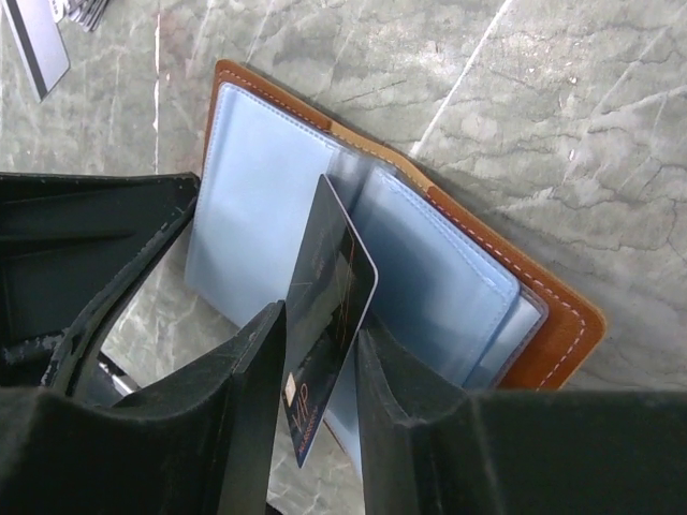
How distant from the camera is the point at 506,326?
0.388ft

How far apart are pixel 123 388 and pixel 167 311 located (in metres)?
0.10

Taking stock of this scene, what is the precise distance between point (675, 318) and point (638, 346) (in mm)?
12

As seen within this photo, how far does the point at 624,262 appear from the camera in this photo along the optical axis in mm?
118

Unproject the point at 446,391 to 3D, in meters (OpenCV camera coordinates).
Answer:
(0.017, 0.023, 0.080)

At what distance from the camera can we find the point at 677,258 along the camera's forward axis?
0.364 feet

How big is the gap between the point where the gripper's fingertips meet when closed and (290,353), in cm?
2.3

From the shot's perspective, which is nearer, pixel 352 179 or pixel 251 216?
pixel 352 179

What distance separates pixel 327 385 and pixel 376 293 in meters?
0.03

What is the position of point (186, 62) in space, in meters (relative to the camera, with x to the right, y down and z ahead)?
(-0.067, -0.083, 0.196)

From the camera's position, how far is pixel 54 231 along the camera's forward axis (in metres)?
0.17

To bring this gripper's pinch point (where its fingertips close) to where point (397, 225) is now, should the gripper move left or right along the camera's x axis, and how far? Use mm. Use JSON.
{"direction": "right", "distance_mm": 24}

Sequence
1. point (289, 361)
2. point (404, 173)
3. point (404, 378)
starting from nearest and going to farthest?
point (404, 378) → point (404, 173) → point (289, 361)

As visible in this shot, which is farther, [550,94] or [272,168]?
[272,168]

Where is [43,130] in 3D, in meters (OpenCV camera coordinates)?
(-0.192, -0.081, 0.291)

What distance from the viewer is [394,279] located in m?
0.14

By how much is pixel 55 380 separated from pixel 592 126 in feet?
0.57

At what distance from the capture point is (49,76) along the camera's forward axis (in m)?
0.27

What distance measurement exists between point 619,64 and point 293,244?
0.11 metres

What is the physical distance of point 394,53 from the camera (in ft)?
0.46

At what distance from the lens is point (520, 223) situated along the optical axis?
0.429 ft

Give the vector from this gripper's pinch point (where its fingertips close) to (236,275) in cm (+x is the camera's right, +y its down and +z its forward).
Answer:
(-3.6, -1.1, 4.3)

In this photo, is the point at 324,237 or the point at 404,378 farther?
the point at 324,237

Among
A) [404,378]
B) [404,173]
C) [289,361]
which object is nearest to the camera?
[404,378]

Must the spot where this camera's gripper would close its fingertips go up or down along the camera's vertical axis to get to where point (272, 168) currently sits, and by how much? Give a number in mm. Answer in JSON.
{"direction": "up", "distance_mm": 49}

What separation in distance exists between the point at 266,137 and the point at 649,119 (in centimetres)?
11.1

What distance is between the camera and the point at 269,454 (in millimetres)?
118
